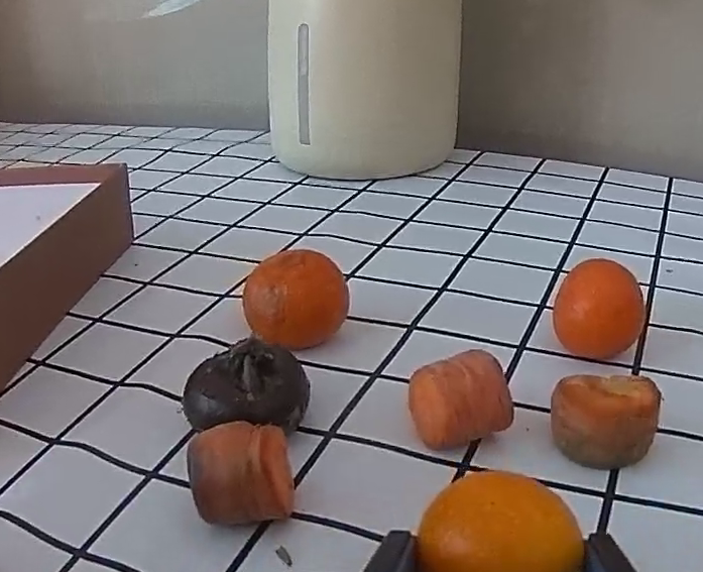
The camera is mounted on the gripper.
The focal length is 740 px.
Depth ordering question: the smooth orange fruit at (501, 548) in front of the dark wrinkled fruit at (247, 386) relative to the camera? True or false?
True.
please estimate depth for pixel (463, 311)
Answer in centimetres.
33.2
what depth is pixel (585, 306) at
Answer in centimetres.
27.6
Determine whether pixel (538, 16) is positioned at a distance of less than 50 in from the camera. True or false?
True.
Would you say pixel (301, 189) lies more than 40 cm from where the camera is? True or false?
True.
